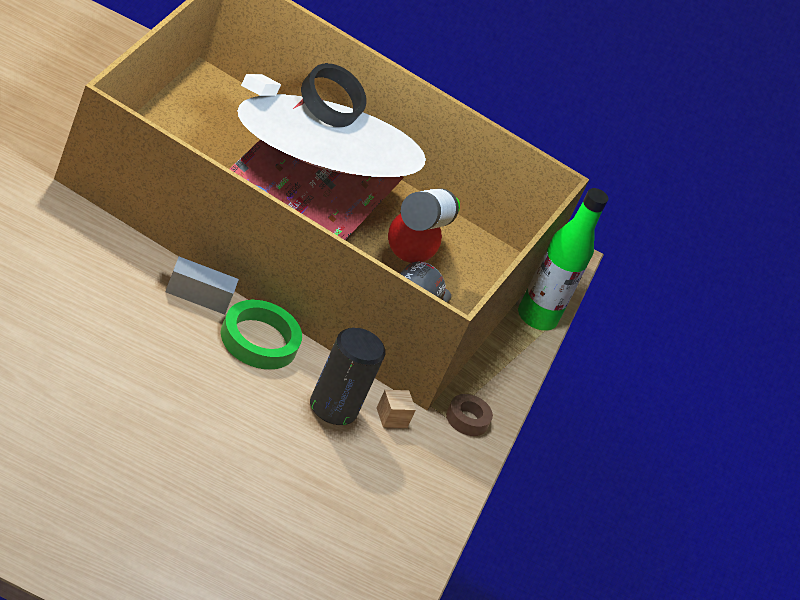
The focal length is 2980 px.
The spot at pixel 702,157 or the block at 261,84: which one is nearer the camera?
block at 261,84
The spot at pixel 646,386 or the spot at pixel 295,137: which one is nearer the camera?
spot at pixel 295,137
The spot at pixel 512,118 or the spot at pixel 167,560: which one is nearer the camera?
spot at pixel 167,560
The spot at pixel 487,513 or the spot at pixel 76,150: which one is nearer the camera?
spot at pixel 76,150
